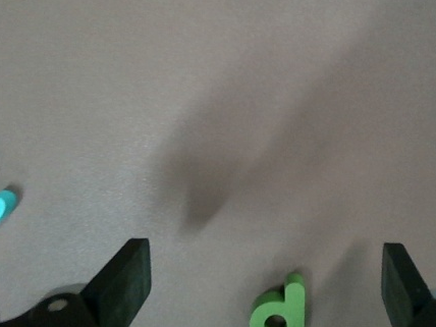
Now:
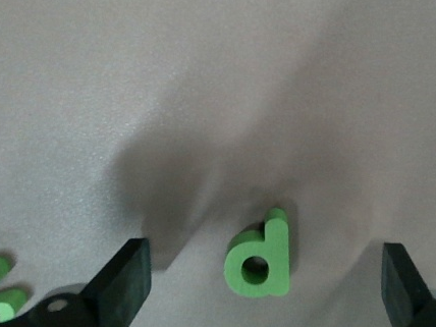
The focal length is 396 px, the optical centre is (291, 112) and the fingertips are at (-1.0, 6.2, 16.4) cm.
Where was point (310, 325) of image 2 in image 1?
out of view
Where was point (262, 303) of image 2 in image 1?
out of view
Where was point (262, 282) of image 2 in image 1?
out of view
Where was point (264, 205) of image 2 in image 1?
[285, 269]
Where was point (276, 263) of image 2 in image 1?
[293, 321]
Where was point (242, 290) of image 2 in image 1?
out of view
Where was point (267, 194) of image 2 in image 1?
[288, 259]
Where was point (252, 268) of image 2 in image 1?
[273, 325]
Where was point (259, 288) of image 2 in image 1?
out of view
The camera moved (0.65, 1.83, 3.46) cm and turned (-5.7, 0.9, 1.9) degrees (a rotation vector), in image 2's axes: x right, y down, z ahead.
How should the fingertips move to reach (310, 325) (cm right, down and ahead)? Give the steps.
Match in image 1: out of view, so can't triangulate
Depth by eye ≈ 16.0 cm
Right of the camera = (x − centre x) × depth ÷ focal length = (310 − 291) × 16.0 ÷ 396 = 0.8 cm
Down from the camera = (y − centre y) × depth ÷ focal length = (325 − 112) × 16.0 ÷ 396 = 8.6 cm
Offset = (right, down, depth) − fingertips = (0.8, 8.6, 16.0) − (-1.0, 6.2, 16.4) = (1.8, 2.4, -0.4) cm
If I closed now, would that point be between the fingertips? no
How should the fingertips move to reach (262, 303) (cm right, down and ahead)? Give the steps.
Match in image 1: out of view, so can't triangulate
Depth by eye ≈ 15.7 cm
Right of the camera = (x − centre x) × depth ÷ focal length = (262 − 291) × 15.7 ÷ 396 = -1.1 cm
Down from the camera = (y − centre y) × depth ÷ focal length = (303 − 112) × 15.7 ÷ 396 = 7.6 cm
Offset = (right, down, depth) − fingertips = (-1.1, 7.6, 15.7) − (-1.0, 6.2, 16.4) = (-0.1, 1.4, -0.7) cm
If I closed now, would that point be between the fingertips? maybe
